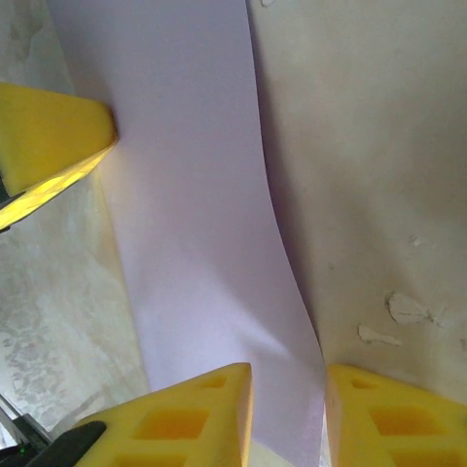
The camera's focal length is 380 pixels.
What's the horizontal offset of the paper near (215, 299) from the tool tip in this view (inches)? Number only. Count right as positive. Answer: -0.9
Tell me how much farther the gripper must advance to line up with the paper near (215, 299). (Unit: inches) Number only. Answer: 1.2
